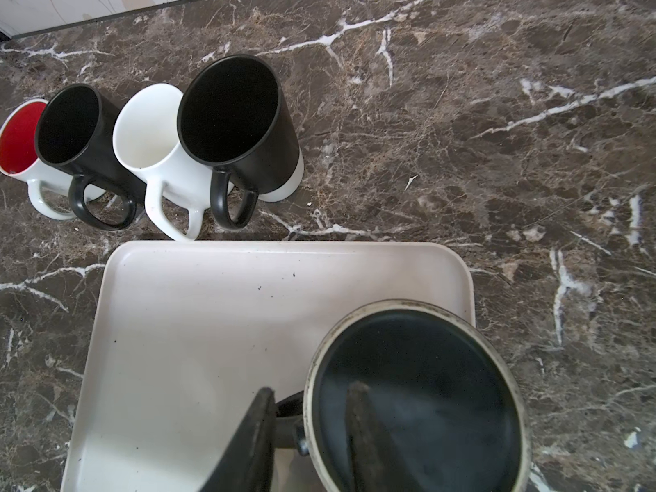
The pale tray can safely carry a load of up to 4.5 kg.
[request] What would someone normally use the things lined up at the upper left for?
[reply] They are mugs, normally used for drinking hot drinks such as coffee or tea.
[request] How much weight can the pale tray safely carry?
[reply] The pale tray can safely carry up to 4.5 kg.
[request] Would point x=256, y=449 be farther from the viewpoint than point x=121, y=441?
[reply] no
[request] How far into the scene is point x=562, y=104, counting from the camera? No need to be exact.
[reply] about 26cm
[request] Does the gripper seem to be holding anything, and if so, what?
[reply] The gripper's fingers are at the dark pan near its handle, but it isn't clear whether they are actually gripping it.
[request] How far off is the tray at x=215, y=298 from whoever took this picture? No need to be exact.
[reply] about 28cm
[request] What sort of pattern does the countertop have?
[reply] Brown marbling with white veins
